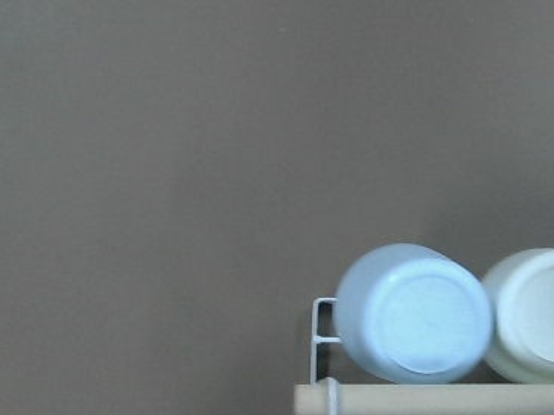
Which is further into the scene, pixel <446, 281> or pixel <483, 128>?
pixel <483, 128>
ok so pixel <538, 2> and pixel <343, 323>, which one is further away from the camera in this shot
pixel <538, 2>
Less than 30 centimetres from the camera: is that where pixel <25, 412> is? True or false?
False.
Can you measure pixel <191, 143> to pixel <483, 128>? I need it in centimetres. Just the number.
20.2
